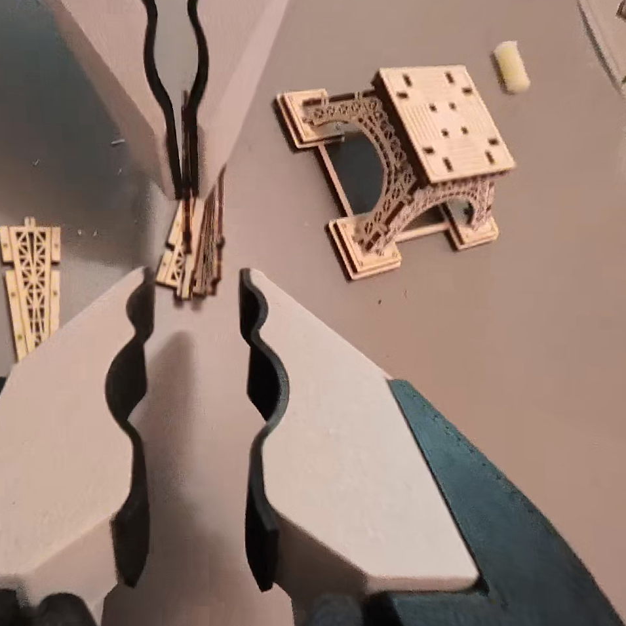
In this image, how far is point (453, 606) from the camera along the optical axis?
65 mm

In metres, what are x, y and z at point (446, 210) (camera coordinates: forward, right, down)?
(0.248, 0.052, -0.044)

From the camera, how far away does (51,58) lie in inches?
7.03

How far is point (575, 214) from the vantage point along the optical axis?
0.299 m

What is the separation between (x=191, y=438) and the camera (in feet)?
0.539

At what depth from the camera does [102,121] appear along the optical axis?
0.596ft

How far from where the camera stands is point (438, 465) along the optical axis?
8.3 centimetres

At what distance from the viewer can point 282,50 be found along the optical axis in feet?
0.777

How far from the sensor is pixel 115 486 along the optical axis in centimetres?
6.9

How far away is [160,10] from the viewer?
21.1cm

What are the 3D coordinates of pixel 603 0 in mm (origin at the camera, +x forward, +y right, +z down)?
(360, 160, -182)
